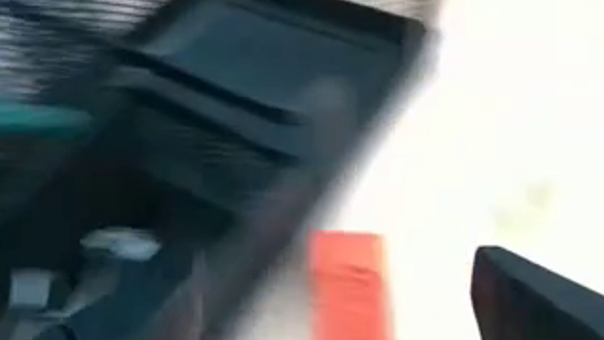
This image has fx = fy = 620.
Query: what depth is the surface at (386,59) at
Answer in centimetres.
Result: 23.6 cm
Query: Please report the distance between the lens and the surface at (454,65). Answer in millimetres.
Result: 236 mm
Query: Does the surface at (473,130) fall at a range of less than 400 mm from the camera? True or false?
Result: true
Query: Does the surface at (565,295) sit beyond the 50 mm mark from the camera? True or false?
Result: true
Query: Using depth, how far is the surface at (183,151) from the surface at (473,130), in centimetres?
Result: 10.3 cm
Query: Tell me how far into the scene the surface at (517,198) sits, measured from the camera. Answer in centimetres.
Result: 19.4 cm
